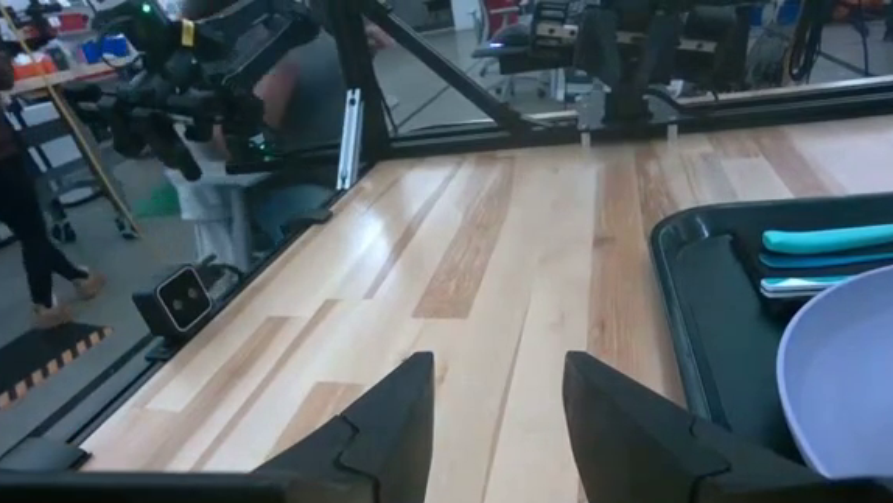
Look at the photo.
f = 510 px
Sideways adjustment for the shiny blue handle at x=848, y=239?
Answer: About 278 mm right, I think.
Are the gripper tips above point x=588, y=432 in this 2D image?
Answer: Yes.
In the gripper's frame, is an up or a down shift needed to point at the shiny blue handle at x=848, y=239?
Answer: You'd move down.
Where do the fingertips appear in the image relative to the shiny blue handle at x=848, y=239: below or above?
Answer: The fingertips appear below the shiny blue handle at x=848, y=239 in the image.
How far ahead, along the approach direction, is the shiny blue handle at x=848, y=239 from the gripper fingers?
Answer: The shiny blue handle at x=848, y=239 is 257 mm ahead.
